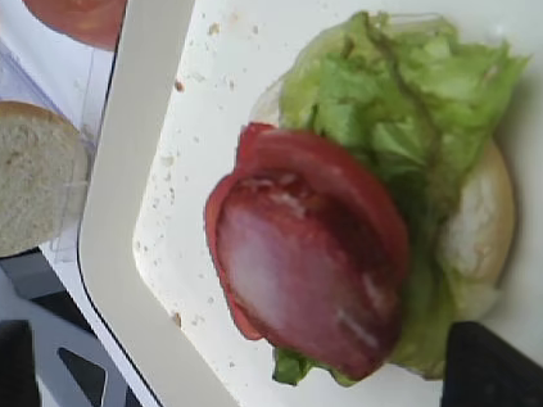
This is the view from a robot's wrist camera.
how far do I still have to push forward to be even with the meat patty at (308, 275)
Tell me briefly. 0.022 metres.
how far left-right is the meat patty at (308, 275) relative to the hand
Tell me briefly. Just about 0.015 metres to the right.
